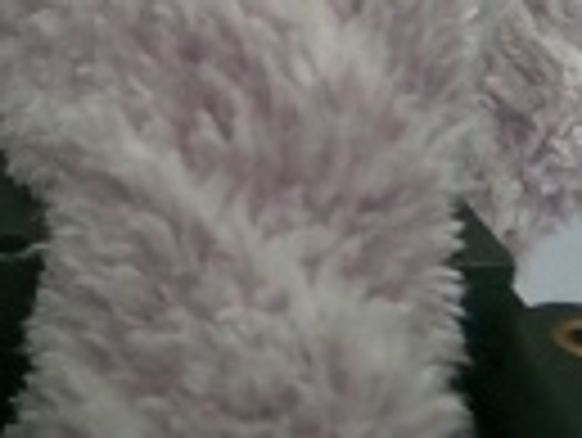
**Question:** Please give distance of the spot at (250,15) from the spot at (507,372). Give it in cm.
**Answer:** 3 centimeters

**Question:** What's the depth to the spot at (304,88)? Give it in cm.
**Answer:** 7 centimeters

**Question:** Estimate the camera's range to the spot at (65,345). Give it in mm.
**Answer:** 69 millimeters

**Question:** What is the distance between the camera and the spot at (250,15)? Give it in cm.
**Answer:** 7 centimeters

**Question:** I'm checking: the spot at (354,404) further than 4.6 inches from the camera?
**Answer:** no

